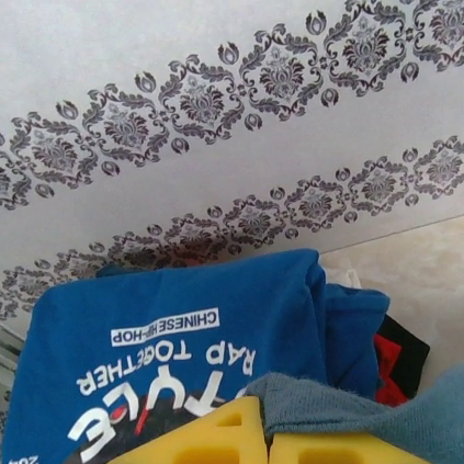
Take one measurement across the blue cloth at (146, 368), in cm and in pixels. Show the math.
Real size ≈ 24.6 cm
Opposite edges: (7, 425), (345, 288)
Size in pixels = √((345 − 7)² + (425 − 288)²) = 365 px
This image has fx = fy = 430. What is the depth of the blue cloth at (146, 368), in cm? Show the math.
Depth = focal length × real size / size in pixels = 430 × 24.6 / 365 = 29.0 cm
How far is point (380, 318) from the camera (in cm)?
27.4
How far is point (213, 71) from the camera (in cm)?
29.3
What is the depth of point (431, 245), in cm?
42.7
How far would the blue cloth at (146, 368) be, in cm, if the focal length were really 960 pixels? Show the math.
Depth = focal length × real size / size in pixels = 960 × 24.6 / 365 = 64.7 cm
